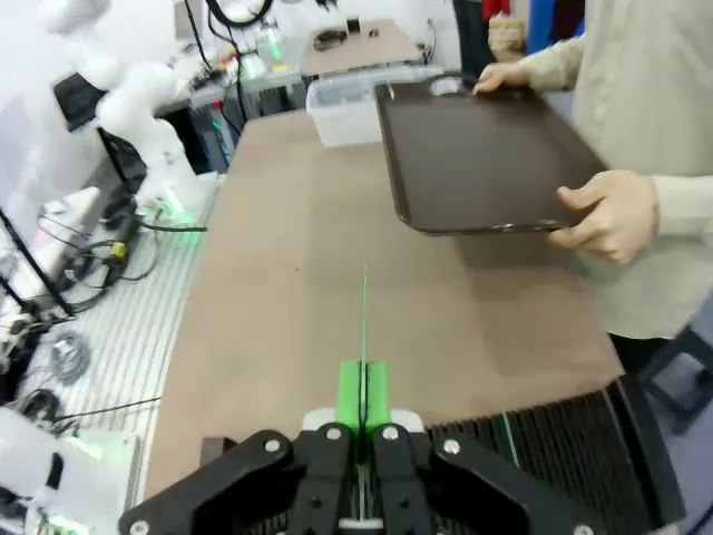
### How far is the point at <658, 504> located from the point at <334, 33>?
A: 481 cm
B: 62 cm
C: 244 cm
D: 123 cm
C

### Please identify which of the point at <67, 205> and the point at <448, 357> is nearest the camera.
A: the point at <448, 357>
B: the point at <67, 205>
A

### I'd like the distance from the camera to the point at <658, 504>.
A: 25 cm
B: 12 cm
A

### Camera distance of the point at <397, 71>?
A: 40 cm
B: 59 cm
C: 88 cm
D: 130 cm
C

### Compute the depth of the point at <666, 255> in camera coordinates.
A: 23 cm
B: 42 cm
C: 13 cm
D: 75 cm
B

